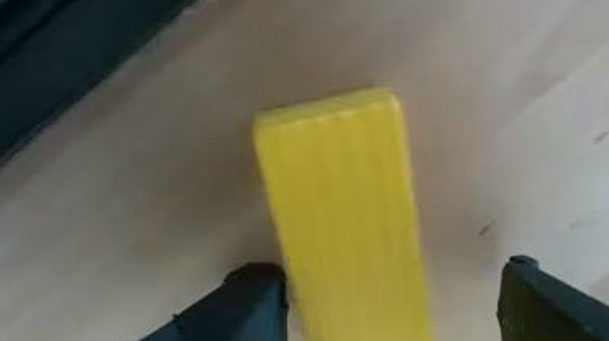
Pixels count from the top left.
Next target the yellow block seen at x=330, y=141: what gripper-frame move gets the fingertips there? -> left: 1.2 centimeters, then up: 3.3 centimeters, then back: 1.4 centimeters
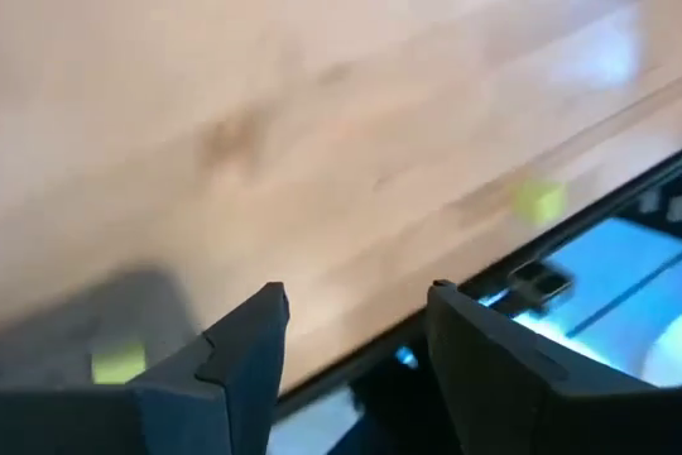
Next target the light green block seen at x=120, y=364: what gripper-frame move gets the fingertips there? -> left: 12.6 centimeters, then down: 10.4 centimeters, then forward: 10.8 centimeters
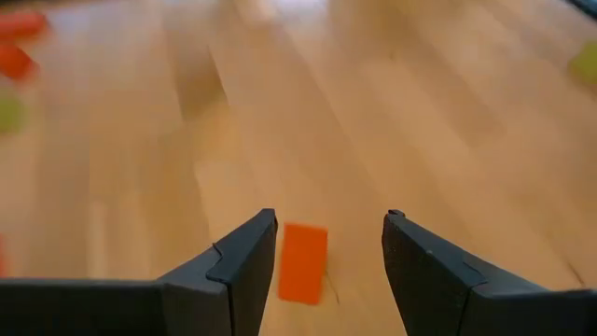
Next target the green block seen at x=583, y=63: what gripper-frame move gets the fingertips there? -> right: 27.9 centimeters, then up: 5.4 centimeters, then forward: 23.1 centimeters
